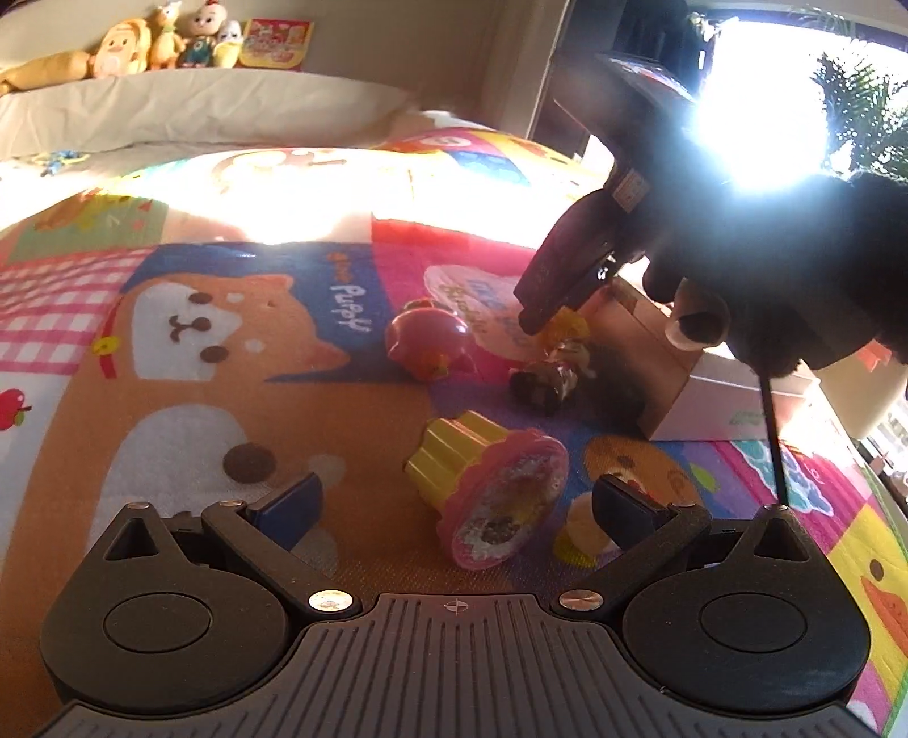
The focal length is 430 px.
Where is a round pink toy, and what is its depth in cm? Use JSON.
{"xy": [429, 340], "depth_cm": 21.9}
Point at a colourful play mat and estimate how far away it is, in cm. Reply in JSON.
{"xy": [227, 352], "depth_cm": 20.9}
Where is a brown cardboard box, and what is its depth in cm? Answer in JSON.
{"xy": [652, 363], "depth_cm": 24.8}
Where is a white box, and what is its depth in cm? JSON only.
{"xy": [732, 397], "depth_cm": 24.0}
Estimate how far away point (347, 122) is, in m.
1.166
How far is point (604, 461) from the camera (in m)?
0.222
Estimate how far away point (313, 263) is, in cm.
32.7
